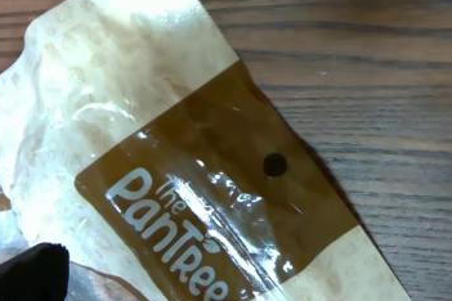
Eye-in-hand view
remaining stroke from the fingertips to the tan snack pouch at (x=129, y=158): 4 cm
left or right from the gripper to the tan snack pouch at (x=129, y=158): left
